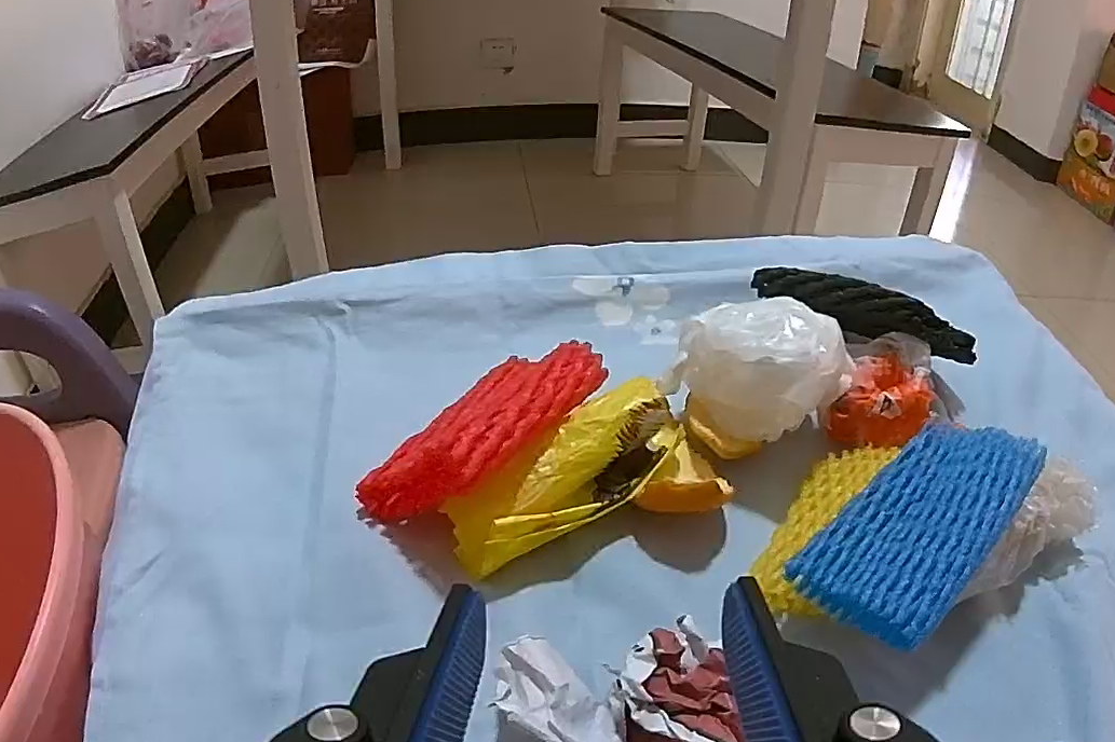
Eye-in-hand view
**Question:** Left or right: in which direction does the light blue cloth at (249,594) need to move to be horizontally centred, with the camera kept still?
**Answer:** right

**Question:** Could you check if the white plastic bag at (759,366) is to the left or right of the light blue cloth at (249,594) in this image?
**Answer:** right

**Question:** So the gripper opens to 13 cm. Is the white plastic bag at (759,366) narrow enough for it? (yes/no)
**Answer:** Yes

**Question:** In the image, is the white plastic bag at (759,366) down or up with respect to the light blue cloth at (249,594)?
**Answer:** up

